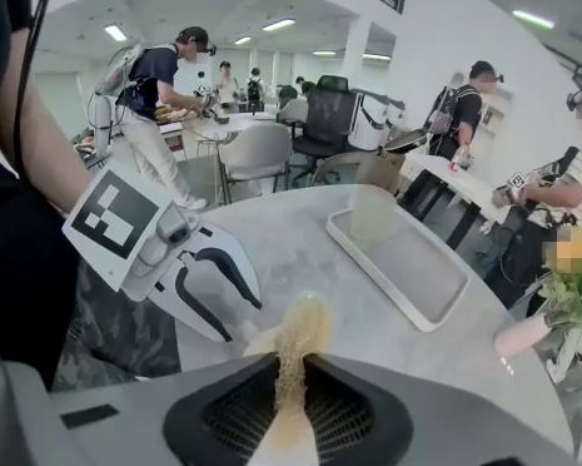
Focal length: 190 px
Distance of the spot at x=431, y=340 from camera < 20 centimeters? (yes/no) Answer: no
